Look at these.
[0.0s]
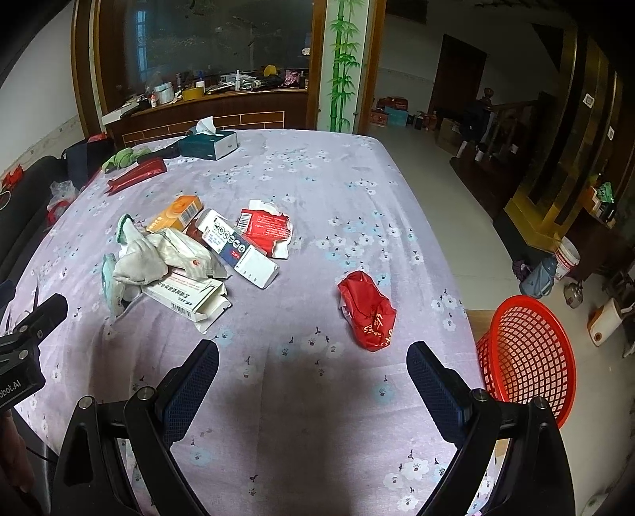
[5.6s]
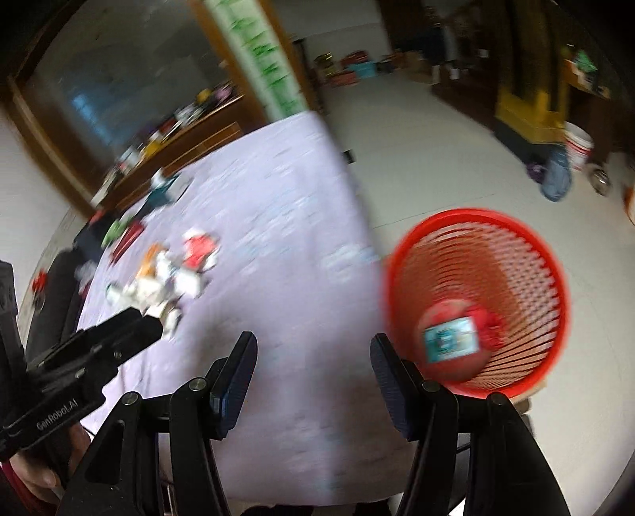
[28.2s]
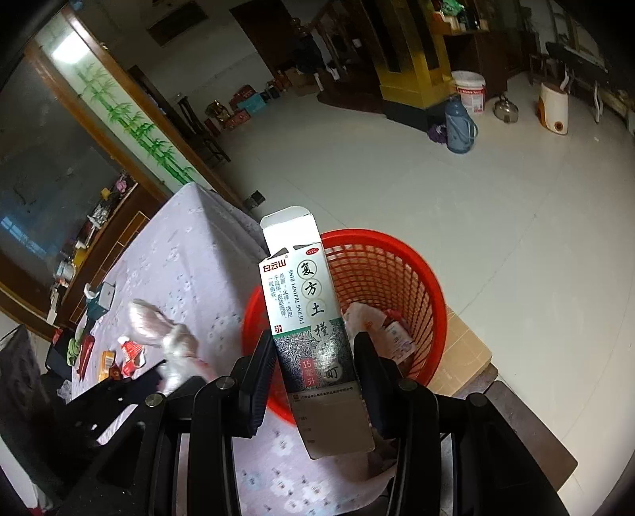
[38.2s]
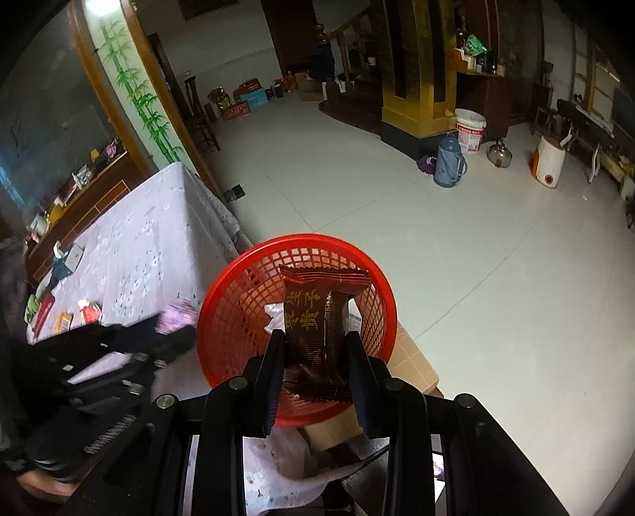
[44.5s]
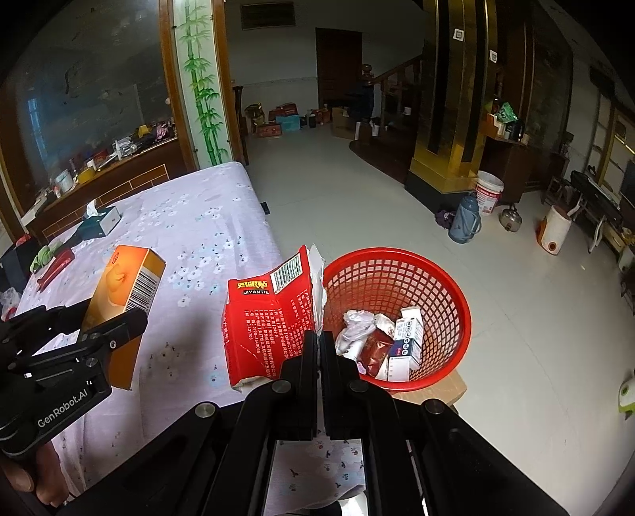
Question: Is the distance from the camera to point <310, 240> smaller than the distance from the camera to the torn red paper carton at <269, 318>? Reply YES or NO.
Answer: NO

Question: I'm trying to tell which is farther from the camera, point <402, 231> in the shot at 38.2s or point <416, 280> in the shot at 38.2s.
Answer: point <402, 231> in the shot at 38.2s

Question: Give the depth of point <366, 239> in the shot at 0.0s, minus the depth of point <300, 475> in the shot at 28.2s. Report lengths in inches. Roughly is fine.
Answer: 7

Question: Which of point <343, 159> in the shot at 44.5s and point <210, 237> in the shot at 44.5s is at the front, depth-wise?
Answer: point <210, 237> in the shot at 44.5s

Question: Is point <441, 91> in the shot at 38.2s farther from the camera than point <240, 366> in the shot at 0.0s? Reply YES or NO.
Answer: YES

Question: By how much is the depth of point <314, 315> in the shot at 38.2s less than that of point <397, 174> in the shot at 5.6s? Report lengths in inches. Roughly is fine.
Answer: 53

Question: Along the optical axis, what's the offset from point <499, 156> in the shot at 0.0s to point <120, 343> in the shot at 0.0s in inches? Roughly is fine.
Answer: -76

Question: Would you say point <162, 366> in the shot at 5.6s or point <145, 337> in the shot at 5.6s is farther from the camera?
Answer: point <162, 366> in the shot at 5.6s

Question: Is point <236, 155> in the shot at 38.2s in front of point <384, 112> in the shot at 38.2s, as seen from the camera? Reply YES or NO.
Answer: NO

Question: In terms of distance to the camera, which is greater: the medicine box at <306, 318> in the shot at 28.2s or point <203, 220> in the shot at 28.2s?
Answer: point <203, 220> in the shot at 28.2s

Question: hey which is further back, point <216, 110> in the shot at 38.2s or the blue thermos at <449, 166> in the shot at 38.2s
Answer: point <216, 110> in the shot at 38.2s

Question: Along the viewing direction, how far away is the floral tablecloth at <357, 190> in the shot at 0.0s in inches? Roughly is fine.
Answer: 17

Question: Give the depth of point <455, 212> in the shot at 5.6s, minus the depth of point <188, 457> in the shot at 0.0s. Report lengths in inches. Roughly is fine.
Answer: 3

